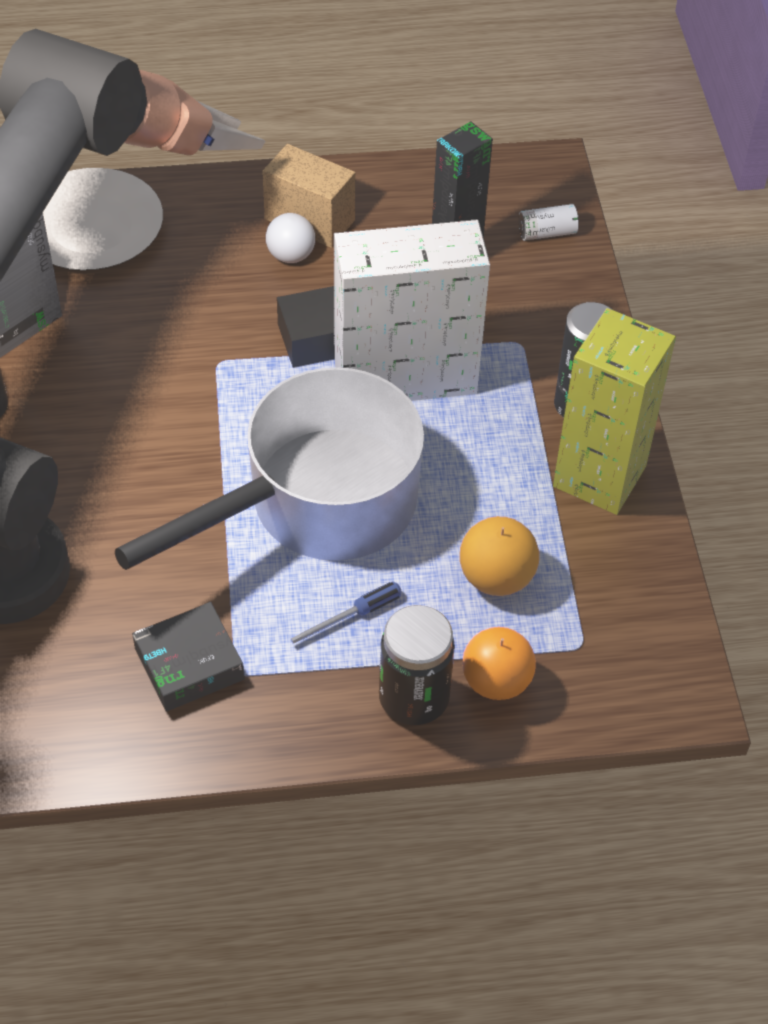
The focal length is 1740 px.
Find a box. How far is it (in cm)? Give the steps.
Location: (462, 176)
Endpoints: (435, 176), (488, 181)
Size in the image = sqrt((488 - 435)^2 + (181 - 176)^2) = 53 px
True size ≈ 5.8 cm
Depth = focal length * true size / size in the image = 1740 * 5.8 / 53 = 190.4 cm
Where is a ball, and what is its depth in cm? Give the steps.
Location: (290, 238)
Endpoints: (290, 213), (290, 262)
Size in the image = 262 - 213 = 49 px
True size ≈ 5.3 cm
Depth = focal length * true size / size in the image = 1740 * 5.3 / 49 = 188.2 cm
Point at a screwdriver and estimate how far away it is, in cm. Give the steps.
Location: (359, 607)
Endpoints: (291, 641), (399, 587)
Size in the image = sqrt((399 - 291)^2 + (641 - 587)^2) = 121 px
True size ≈ 11.7 cm
Depth = focal length * true size / size in the image = 1740 * 11.7 / 121 = 168.2 cm
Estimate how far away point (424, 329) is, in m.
1.741
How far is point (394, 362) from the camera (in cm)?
177.5
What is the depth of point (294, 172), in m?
1.926
